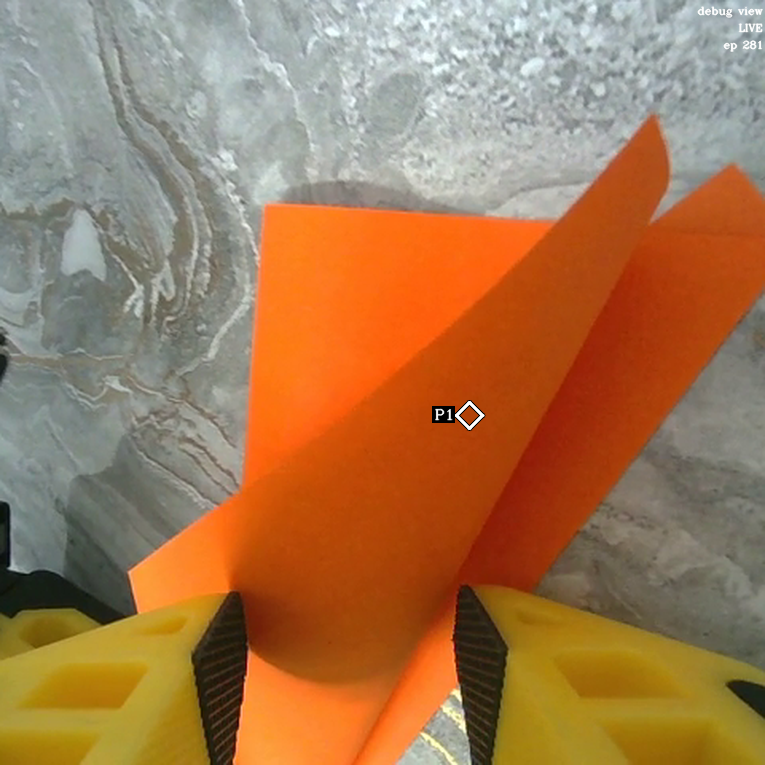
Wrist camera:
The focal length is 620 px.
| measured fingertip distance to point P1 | 3.8 centimetres |
